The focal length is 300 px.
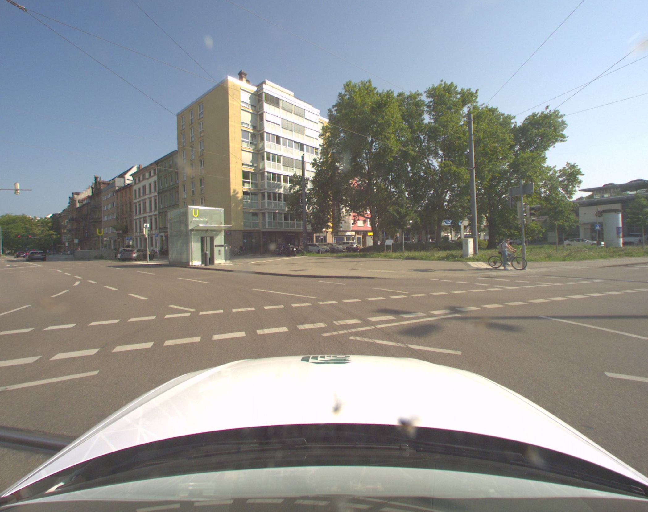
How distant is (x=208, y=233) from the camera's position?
22637 mm

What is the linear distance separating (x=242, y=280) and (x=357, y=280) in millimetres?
4087

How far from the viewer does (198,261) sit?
19535 mm

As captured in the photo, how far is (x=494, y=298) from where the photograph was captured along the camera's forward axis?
6.74 metres

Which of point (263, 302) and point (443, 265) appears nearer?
point (263, 302)

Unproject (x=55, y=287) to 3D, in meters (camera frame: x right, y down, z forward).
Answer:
(-8.98, 1.02, 9.98)

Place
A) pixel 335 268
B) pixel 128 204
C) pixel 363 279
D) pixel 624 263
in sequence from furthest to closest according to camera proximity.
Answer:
pixel 128 204 > pixel 624 263 > pixel 335 268 > pixel 363 279

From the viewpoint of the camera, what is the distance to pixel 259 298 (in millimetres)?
7083

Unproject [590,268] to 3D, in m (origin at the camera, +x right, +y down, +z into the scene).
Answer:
(11.98, 0.52, 13.62)

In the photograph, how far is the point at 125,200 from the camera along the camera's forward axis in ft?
217

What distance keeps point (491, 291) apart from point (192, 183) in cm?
4595

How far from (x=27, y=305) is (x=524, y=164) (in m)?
42.1

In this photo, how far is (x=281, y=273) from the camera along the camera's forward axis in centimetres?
1340

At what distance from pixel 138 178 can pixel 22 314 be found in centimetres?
6601

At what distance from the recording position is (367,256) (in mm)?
21896

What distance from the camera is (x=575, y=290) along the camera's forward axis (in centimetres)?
765

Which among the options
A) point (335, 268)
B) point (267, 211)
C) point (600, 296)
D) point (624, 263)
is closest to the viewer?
point (600, 296)

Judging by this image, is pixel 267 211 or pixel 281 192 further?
pixel 281 192

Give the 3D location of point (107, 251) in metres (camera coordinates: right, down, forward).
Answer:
(-32.41, -0.72, 44.45)

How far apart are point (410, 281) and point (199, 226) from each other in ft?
55.6

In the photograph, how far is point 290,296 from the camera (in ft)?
23.9

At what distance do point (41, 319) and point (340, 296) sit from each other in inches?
231

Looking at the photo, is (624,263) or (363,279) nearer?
(363,279)
